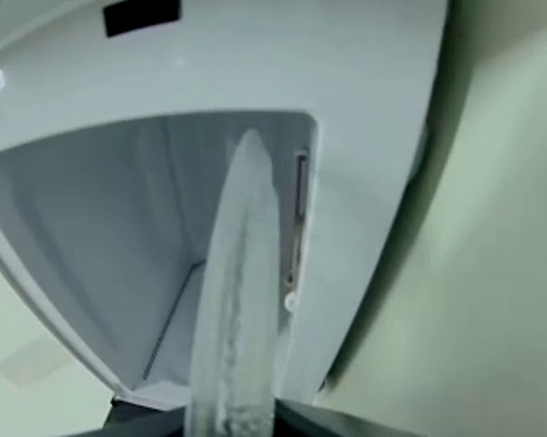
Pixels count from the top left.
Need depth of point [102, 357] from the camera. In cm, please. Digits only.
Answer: 18.2
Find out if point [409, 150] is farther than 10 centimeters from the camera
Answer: No.
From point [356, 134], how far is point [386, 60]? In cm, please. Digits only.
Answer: 2.1
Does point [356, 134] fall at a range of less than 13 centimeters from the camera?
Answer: Yes.
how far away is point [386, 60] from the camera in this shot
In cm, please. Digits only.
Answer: 6.0
